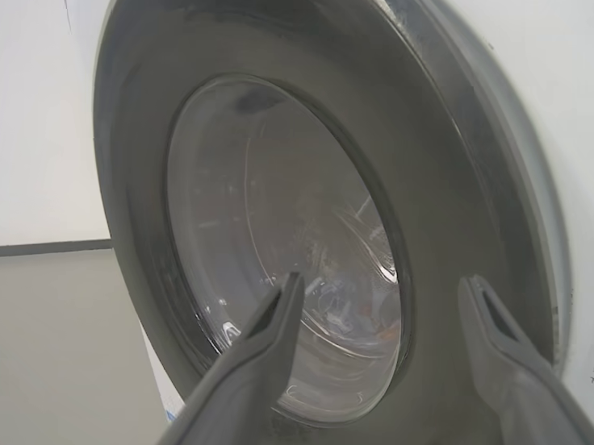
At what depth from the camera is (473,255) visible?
0.551ft

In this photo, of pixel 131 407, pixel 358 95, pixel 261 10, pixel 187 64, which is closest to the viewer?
pixel 358 95

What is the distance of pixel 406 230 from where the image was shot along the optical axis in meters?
0.20

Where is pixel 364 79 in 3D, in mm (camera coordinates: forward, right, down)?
(192, 32, -69)

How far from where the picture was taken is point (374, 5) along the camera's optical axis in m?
0.17

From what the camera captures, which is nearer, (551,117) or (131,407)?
(551,117)

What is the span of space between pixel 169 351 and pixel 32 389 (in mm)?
683

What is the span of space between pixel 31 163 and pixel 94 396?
1.17m

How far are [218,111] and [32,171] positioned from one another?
5.513 feet

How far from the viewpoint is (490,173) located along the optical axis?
15.3cm

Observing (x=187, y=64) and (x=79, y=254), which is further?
(x=79, y=254)

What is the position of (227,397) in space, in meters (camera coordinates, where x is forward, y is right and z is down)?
(0.071, -0.012, 0.031)

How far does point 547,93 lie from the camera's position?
0.552 ft

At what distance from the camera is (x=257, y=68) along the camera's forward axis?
0.26m

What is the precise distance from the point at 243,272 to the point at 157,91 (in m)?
0.20

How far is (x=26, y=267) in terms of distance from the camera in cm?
168.1

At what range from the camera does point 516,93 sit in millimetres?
178
